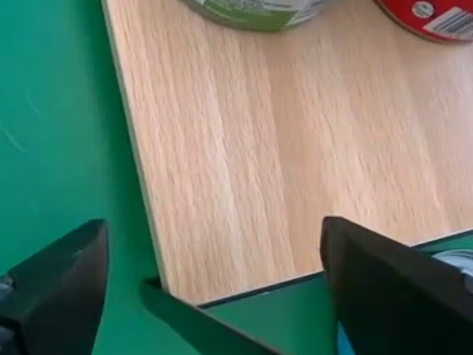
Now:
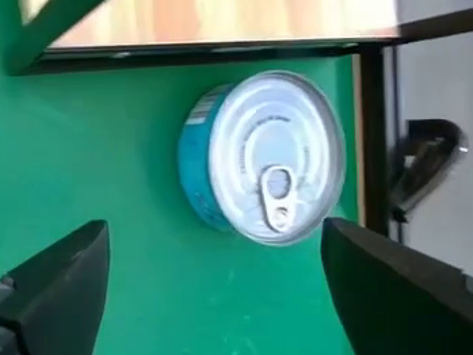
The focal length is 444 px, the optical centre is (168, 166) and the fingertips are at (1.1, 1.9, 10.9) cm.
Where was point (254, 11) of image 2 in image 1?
[404, 214]
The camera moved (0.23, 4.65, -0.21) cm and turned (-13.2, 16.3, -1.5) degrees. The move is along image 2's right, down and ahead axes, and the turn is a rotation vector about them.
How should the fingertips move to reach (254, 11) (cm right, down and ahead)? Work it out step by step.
In image 1: (404, 214)
Lens distortion: small
Corrected for the turn = (404, 214) rotated by (13.2, -16.3, 1.5) degrees = (260, 115)
Disparity in y = 115 − 11 = 104 px
Pixels from centre = 115 − 166 = -51 px
Depth = (focal length × move down − pixels from centre × move ahead) / disparity = (444 × 4.65 − (-51) × (-0.21)) / 104 = (2064.6 − 10.71) / 104 = 2053.89 / 104 = 19.7 cm
Right of the camera = (x − centre x) × depth / focal length = (254 − 168) × 19.7 / 444 = 3.8 cm
Down from the camera = (y − centre y) × depth / focal length = (11 − 166) × 19.7 / 444 = -6.9 cm
From the fingertips = (right, down, depth) − fingertips = (3.8, -6.9, 19.7) − (1.1, 1.9, 10.9) = (2.7, -8.8, 8.8) cm
Would the fingertips close on that exact spot? no
